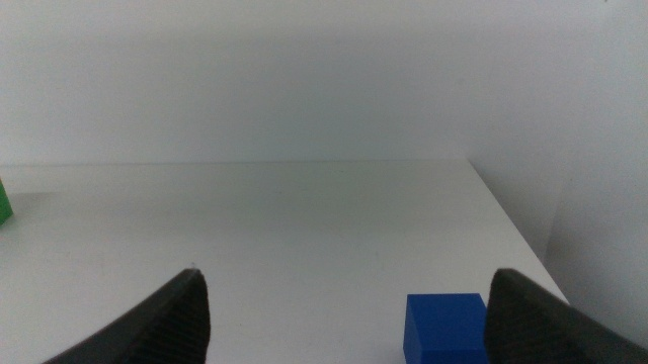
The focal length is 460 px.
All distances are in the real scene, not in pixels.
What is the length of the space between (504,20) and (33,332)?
59.9cm

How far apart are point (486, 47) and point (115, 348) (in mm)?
606

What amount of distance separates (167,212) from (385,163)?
1.005 feet

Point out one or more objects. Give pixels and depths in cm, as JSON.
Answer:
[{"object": "blue cube", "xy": [444, 326], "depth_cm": 28.1}]

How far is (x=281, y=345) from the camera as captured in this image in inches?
13.55

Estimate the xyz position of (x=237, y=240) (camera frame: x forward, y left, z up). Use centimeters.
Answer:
(47.8, 8.3, -5.8)

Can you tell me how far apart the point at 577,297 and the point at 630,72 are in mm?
309

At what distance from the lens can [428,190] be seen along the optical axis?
0.579 meters

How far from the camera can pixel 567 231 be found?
0.666 m

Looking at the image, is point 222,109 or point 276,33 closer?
point 276,33

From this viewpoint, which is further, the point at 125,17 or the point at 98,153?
the point at 98,153

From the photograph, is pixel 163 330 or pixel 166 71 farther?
pixel 166 71

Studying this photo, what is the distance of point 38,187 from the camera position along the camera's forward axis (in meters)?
0.597

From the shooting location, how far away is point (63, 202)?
0.558 metres

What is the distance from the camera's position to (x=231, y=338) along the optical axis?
1.150 ft

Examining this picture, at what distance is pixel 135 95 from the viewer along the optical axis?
615mm

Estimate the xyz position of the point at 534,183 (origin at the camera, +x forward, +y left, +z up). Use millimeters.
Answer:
(681, -321, 1)

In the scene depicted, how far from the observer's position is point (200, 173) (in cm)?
63.4
